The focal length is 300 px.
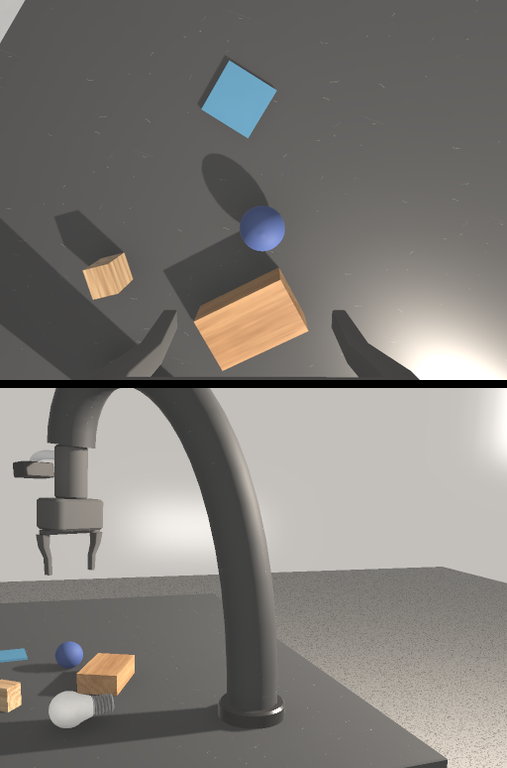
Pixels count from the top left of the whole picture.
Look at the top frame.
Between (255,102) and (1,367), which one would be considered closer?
(255,102)

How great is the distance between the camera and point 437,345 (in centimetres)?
31.3

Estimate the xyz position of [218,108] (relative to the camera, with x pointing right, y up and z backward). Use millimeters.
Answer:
(-34, 78, -286)

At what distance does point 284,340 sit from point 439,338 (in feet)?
0.547

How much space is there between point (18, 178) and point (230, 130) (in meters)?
0.226

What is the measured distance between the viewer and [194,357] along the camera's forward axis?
0.326 metres

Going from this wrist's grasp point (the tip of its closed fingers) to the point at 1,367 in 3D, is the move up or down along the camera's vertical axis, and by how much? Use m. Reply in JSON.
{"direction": "down", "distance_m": 0.136}

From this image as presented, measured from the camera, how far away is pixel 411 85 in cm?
28.0

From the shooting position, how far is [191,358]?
32.6 centimetres

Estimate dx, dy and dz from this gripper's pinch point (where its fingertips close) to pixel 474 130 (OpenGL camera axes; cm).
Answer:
(21.0, 12.1, -13.5)

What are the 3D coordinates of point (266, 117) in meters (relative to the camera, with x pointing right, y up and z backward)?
(0.013, 0.071, -0.289)

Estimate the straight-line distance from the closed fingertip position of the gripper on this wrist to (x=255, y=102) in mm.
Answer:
201

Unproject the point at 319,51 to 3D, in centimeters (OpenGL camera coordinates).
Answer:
(6.1, 13.0, -27.9)

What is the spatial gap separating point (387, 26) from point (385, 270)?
0.235 metres

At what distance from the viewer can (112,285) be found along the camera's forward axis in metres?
0.284

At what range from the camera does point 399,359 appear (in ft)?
1.038

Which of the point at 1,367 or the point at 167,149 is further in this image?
the point at 1,367

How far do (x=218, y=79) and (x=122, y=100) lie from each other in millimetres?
97

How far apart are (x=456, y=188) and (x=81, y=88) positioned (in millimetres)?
381

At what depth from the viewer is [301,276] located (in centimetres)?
30.9

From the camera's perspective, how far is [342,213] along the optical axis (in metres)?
0.298

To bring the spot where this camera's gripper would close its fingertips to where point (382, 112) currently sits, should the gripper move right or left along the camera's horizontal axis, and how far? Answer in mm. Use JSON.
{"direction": "right", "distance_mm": 123}

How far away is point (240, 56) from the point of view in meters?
0.283

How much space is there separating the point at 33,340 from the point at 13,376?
53 millimetres
